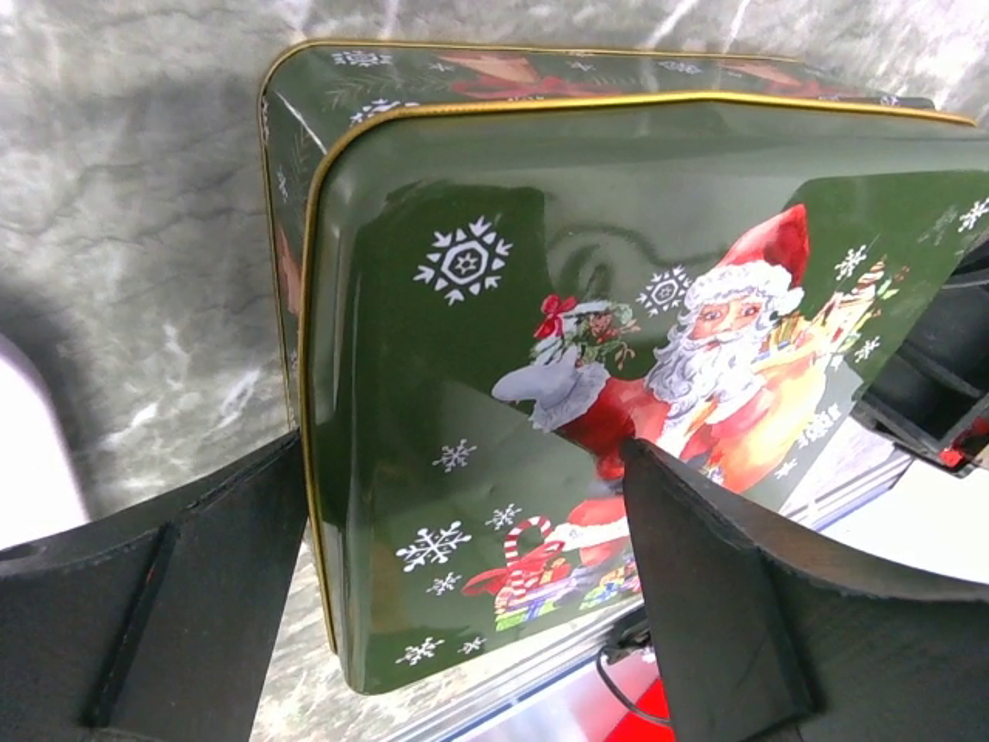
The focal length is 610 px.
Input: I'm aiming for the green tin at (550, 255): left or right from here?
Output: right
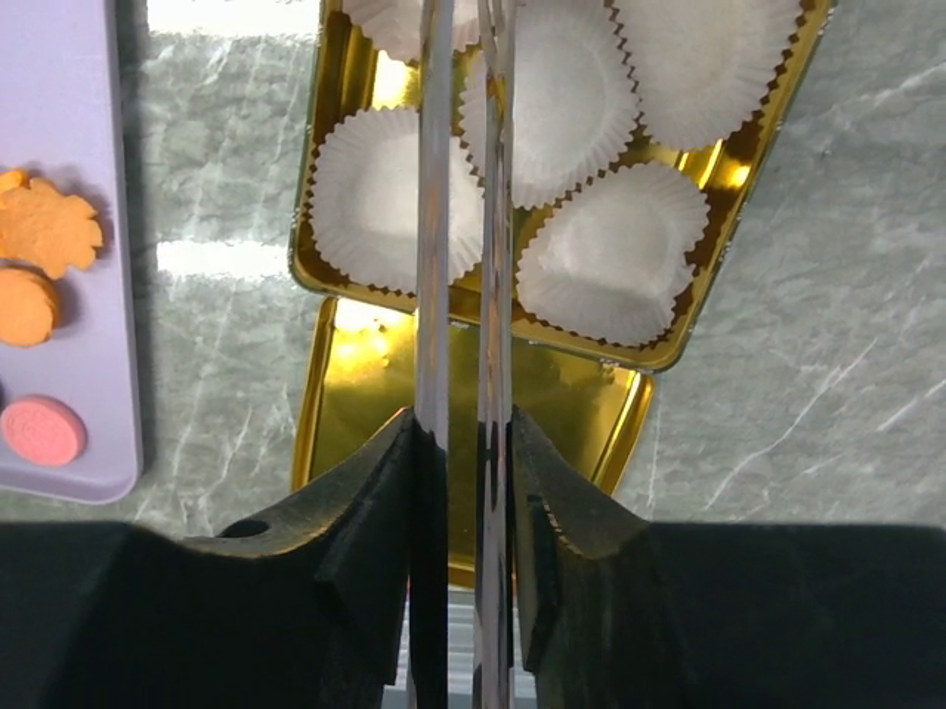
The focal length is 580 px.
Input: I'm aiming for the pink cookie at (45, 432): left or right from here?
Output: left
